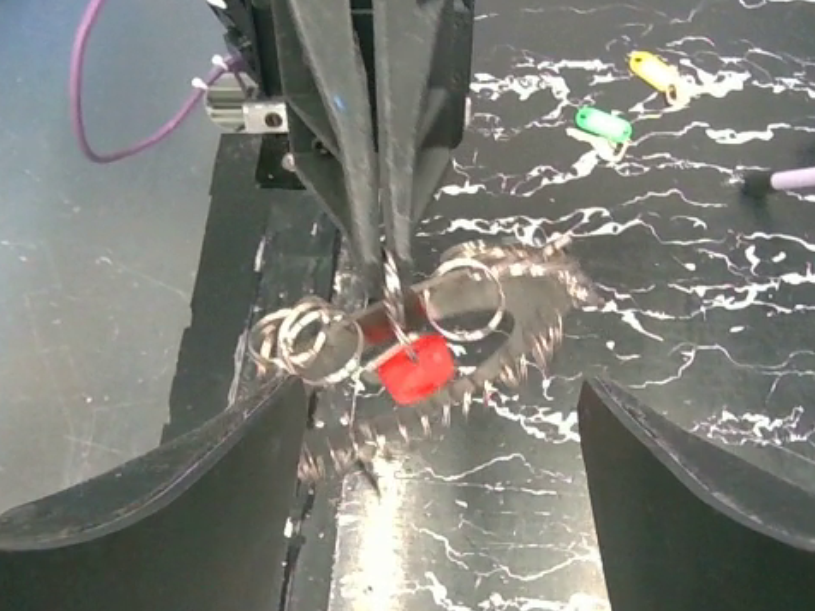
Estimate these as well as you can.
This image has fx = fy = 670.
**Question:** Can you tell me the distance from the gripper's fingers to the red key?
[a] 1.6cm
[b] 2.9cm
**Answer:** b

